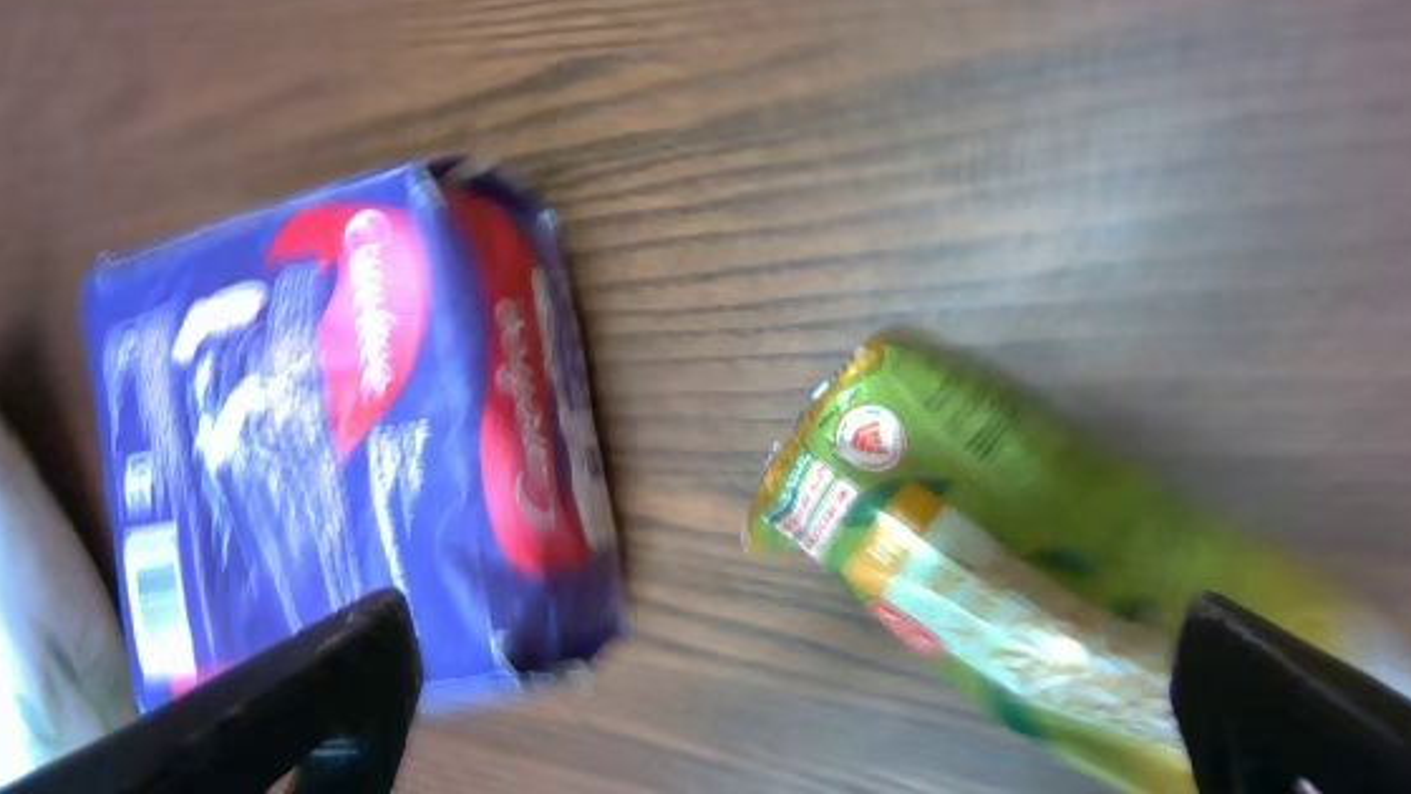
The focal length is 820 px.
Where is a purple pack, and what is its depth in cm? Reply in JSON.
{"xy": [348, 437], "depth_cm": 18.2}
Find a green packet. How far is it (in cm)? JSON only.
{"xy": [1014, 545], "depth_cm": 16.0}
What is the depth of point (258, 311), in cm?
19.0
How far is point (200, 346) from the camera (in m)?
0.195
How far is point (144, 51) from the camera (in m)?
0.290
